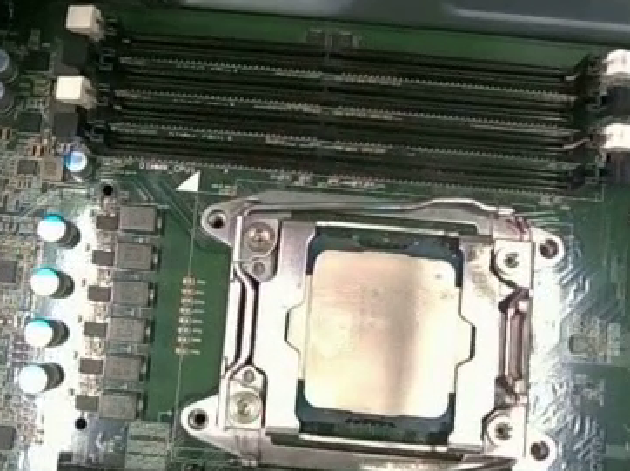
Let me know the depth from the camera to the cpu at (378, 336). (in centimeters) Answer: That's 19 cm.
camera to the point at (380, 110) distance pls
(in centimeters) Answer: 21 cm from the camera.
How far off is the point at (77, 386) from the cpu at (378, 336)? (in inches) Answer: ~3 in
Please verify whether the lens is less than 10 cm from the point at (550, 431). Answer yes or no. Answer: No.
